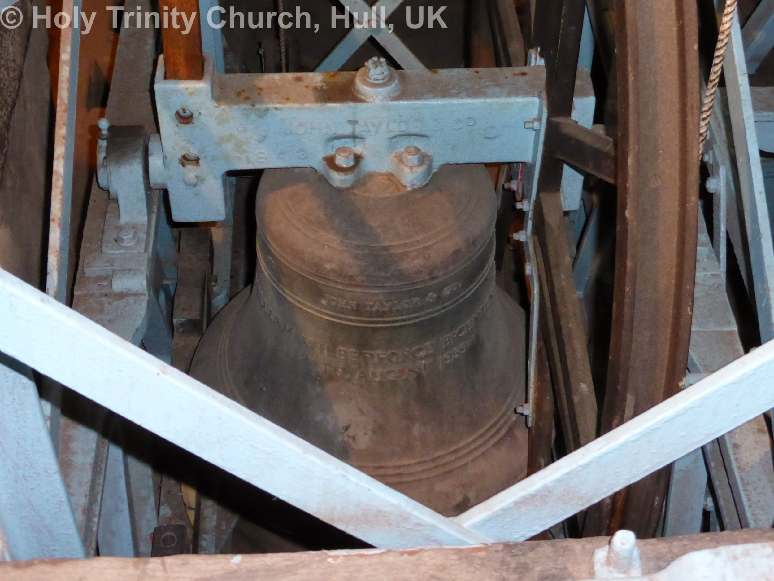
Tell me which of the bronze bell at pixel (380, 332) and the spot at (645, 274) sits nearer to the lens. The spot at (645, 274)
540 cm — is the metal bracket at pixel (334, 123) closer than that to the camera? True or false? True
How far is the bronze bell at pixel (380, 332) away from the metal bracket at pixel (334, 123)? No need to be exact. 41 cm
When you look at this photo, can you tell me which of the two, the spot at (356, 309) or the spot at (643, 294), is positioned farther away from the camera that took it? The spot at (356, 309)
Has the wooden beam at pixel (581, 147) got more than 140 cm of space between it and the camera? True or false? True
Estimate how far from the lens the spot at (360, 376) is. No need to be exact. 270 cm
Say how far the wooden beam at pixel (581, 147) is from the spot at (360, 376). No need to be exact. 63 cm
